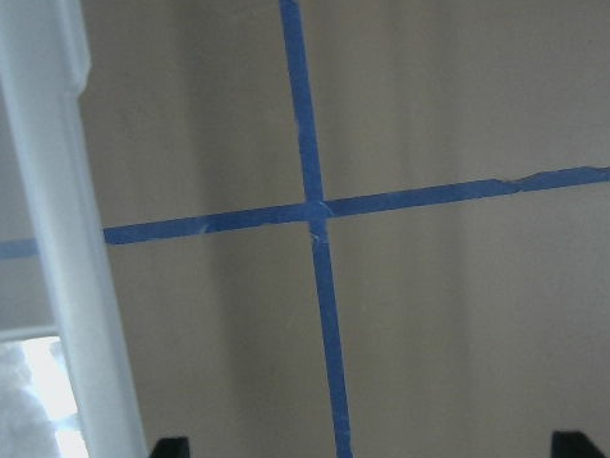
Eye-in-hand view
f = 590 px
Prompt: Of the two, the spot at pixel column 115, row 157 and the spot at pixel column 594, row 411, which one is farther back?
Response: The spot at pixel column 594, row 411

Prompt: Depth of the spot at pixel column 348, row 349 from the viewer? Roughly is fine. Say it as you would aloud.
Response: Thirty-five centimetres

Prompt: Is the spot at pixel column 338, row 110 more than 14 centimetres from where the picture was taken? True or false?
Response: True

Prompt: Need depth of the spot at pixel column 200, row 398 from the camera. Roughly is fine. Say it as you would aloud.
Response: Thirty-five centimetres

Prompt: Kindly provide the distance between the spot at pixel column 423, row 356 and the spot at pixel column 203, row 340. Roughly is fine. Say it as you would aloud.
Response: Thirteen centimetres

